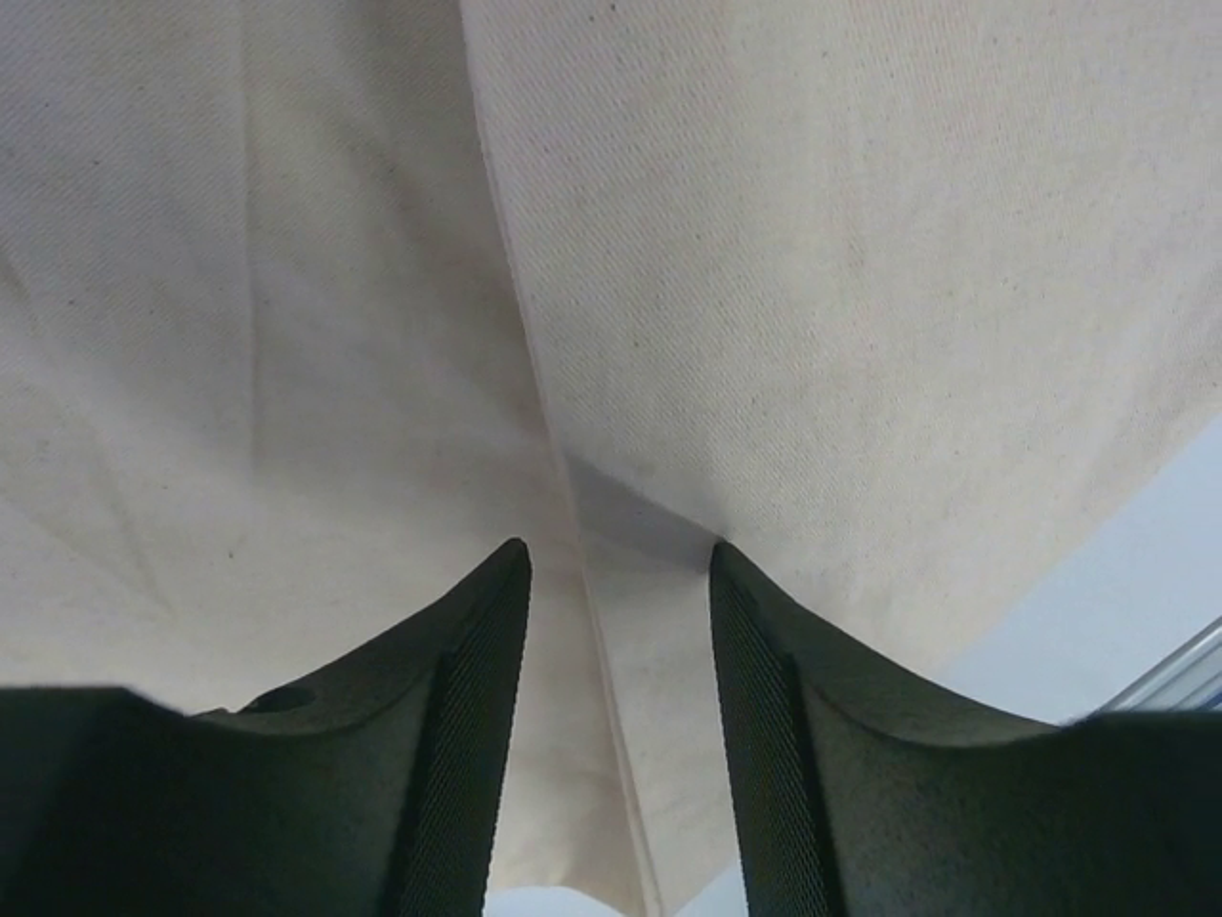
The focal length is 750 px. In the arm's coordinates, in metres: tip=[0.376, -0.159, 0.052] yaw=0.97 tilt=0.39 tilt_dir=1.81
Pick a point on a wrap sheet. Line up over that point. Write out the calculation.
Wrap sheet: pixel (860, 276)
Where the gripper would land: (595, 508)
Gap right in the picture: about 0.051 m
Gap up in the picture: about 0.051 m
Picture right, in the arm's axes = (cos(yaw), sin(yaw)) = (cos(0.97), sin(0.97)) = (0.565, 0.825)
Picture up, in the arm's axes = (-sin(yaw), cos(yaw)) = (-0.825, 0.565)
Move = gap right * picture right + gap up * picture up = 0.051 * (0.565, 0.825) + 0.051 * (-0.825, 0.565) = (-0.013, 0.071) m
New position = tip + move = (0.376, -0.159) + (-0.013, 0.071) = (0.363, -0.088) m
Length of the move = sqrt((-0.013)^2 + 0.071^2) = 0.072 m
Lined up already (within 0.02 m)? 0.072 >= 0.02, so no
